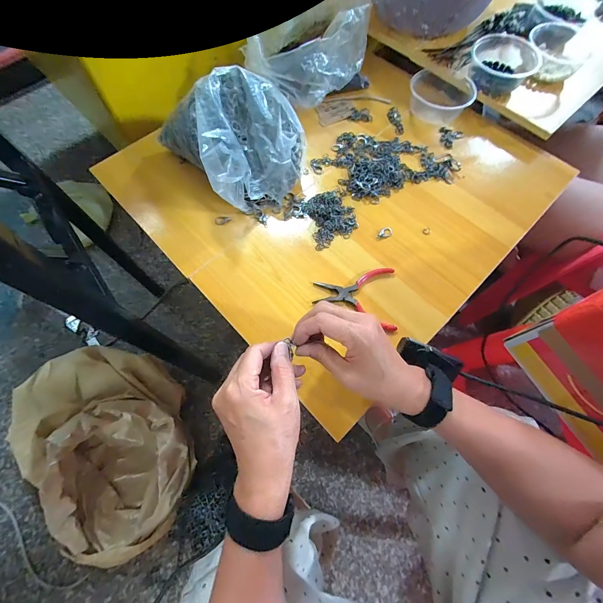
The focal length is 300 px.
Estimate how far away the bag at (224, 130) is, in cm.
44.9
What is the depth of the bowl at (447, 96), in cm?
53.7
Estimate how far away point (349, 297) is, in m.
0.40
